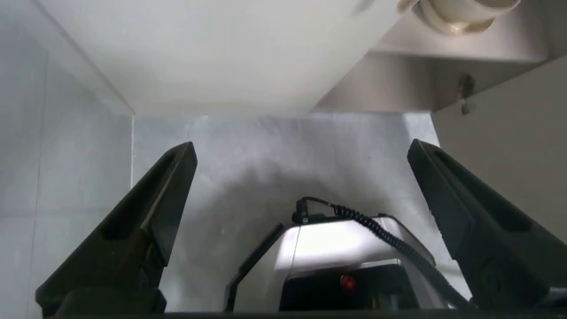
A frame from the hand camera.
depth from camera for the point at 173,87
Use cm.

51.4 cm.

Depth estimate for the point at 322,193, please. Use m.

0.848 m.

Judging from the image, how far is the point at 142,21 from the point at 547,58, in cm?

66.9 cm.

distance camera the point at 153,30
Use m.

0.351 m.

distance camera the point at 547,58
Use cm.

51.3 cm.

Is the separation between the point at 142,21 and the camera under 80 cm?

Yes.

